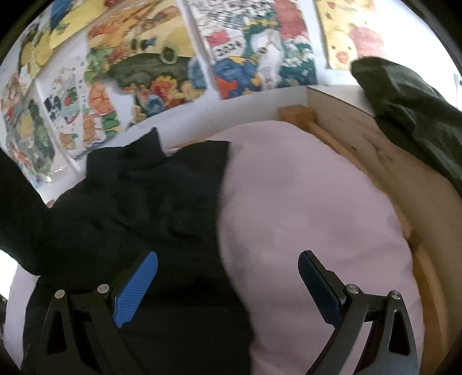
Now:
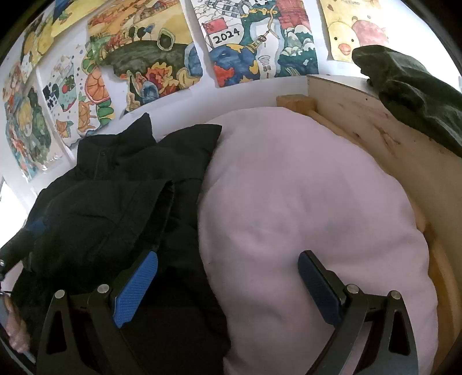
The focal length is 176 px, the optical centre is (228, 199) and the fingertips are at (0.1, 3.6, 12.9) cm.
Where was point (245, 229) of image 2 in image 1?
[257, 239]
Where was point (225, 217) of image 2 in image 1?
[240, 229]
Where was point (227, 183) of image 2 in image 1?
[241, 199]
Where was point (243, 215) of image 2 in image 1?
[256, 227]
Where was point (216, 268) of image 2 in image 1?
[236, 274]
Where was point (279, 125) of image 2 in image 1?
[283, 142]
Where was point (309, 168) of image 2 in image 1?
[311, 185]
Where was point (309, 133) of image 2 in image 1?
[311, 153]
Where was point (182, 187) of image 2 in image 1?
[200, 204]
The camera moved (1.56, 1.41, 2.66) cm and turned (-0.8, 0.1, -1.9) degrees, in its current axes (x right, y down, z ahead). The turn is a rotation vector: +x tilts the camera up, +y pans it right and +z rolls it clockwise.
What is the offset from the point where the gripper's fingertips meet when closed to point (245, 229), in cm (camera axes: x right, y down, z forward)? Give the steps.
Match in image 1: (257, 239)
Lens distortion: too large to triangulate
Estimated depth ≈ 14.1 cm
Right of the camera = (x − centre x) × depth ÷ focal length = (245 − 228) × 14.1 ÷ 176 = 1.4 cm
Down from the camera = (y − centre y) × depth ÷ focal length = (229 − 199) × 14.1 ÷ 176 = 2.4 cm
Offset = (right, down, depth) − fingertips = (1.4, 2.4, 14.1) − (0.1, 3.6, 12.9) = (1.3, -1.2, 1.2) cm
Would the fingertips close on that exact spot? maybe
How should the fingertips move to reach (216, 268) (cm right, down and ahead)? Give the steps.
Match in image 1: (236, 274)
Lens distortion: too large to triangulate
Estimated depth ≈ 13.8 cm
Right of the camera ≈ -1.0 cm
Down from the camera ≈ 5.8 cm
Offset = (right, down, depth) − fingertips = (-1.0, 5.8, 13.8) − (0.1, 3.6, 12.9) = (-1.1, 2.2, 0.9) cm
Would the fingertips close on that exact spot? no
